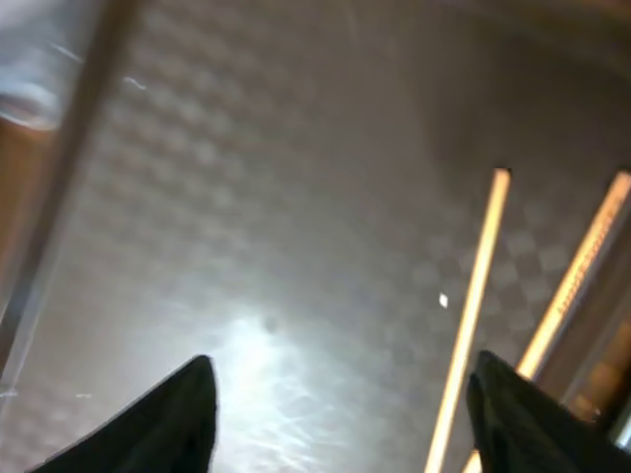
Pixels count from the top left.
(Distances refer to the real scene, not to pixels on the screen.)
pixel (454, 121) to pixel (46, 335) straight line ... 26.4 centimetres.
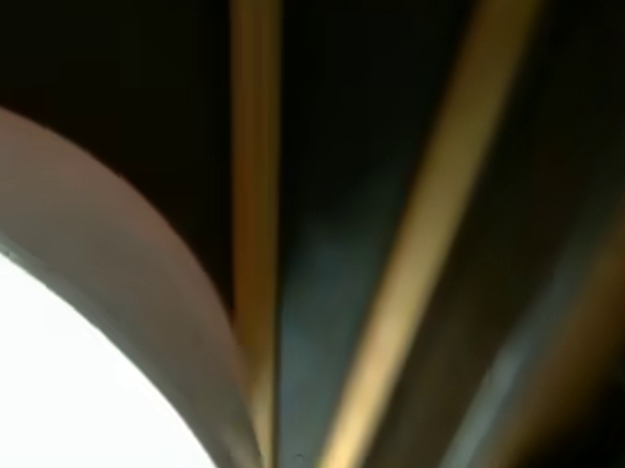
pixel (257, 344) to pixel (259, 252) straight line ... 1.8 centimetres.
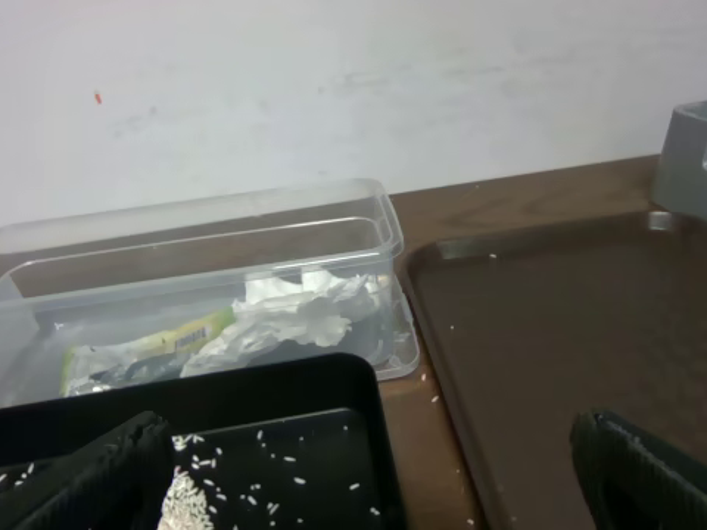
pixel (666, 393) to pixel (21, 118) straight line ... 66.5 centimetres.
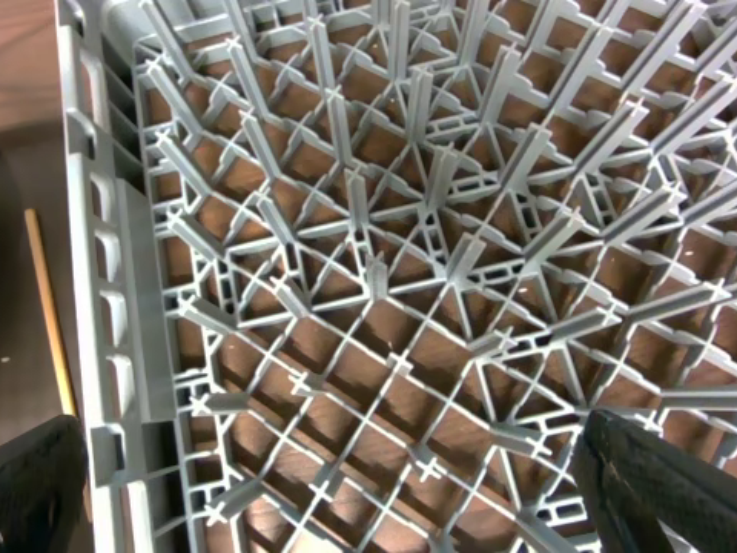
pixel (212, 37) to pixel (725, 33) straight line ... 37.2 centimetres.
